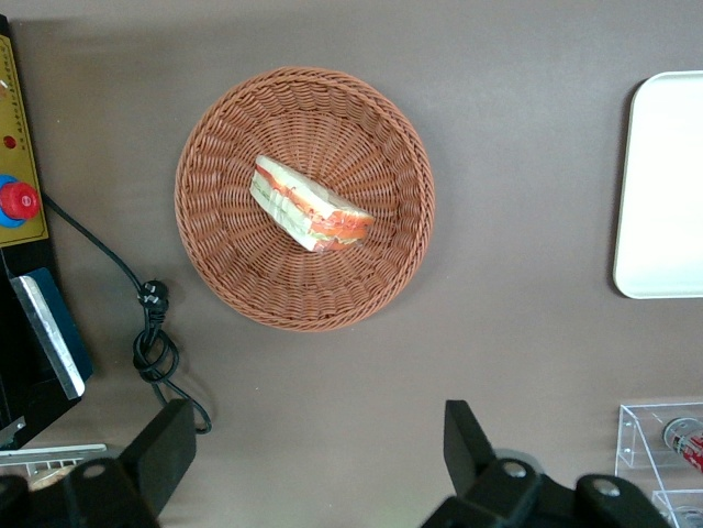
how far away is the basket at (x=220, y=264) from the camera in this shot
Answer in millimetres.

515 mm.

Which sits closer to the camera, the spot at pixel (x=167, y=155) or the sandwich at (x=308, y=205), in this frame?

The sandwich at (x=308, y=205).

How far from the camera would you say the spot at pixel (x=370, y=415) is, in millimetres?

591 mm.

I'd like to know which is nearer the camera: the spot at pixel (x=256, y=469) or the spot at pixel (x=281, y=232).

The spot at pixel (x=281, y=232).

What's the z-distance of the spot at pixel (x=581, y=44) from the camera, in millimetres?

480 mm.

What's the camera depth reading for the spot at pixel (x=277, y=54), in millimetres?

493 mm.

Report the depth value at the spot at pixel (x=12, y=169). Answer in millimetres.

479 mm.

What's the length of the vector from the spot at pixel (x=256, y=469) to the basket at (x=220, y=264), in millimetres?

313 mm.

